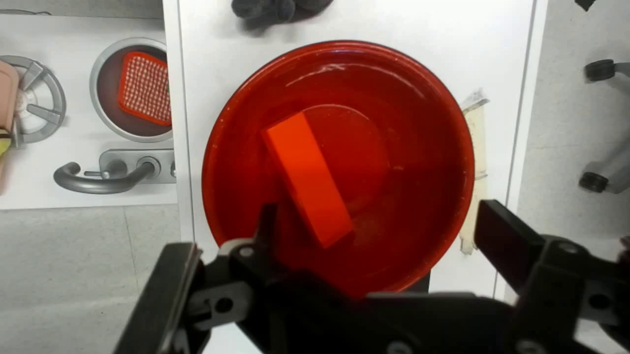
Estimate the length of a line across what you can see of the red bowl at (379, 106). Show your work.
True span ~ 14.9 cm
Edge pixels: (220, 114), (467, 209)
Span in the image = sqrt((467 - 220)**2 + (209 - 114)**2) = 265 px
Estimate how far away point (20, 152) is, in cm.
57.9
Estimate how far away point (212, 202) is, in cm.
19.8
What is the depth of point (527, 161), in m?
1.22
